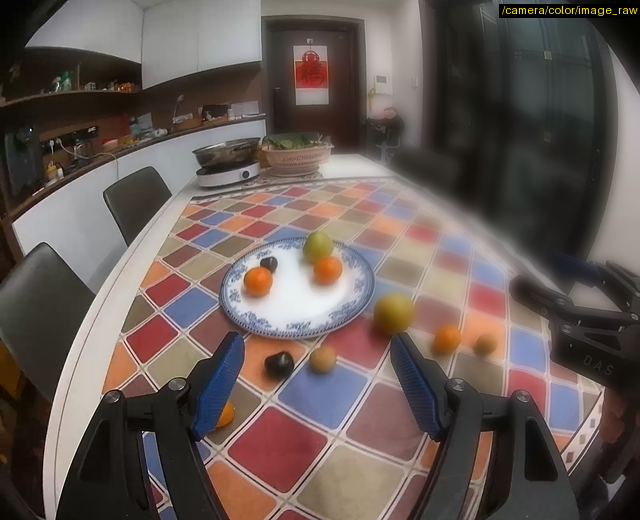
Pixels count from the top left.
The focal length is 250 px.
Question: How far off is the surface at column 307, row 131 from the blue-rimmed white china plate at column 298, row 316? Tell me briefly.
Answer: I get 93.7 inches.

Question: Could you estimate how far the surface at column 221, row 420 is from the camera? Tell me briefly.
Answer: Around 7.1 inches.

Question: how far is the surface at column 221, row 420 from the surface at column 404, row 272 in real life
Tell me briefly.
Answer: Close to 12.7 inches.

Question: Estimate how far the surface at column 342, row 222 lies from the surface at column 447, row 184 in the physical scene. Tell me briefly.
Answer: roughly 18.0 inches

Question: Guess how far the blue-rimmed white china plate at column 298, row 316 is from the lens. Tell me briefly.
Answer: Roughly 11.8 inches.

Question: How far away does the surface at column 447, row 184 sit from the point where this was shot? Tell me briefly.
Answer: The depth is 27.6 inches.

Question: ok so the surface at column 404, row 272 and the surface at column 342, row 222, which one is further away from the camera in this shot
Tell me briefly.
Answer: The surface at column 342, row 222 is the more distant one.

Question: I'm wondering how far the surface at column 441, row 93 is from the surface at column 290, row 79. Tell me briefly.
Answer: Close to 54.5 inches.

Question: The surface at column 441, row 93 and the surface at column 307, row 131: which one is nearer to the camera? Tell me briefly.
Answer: It's the surface at column 441, row 93.

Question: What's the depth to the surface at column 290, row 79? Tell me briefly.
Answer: It's about 71.9 inches away.

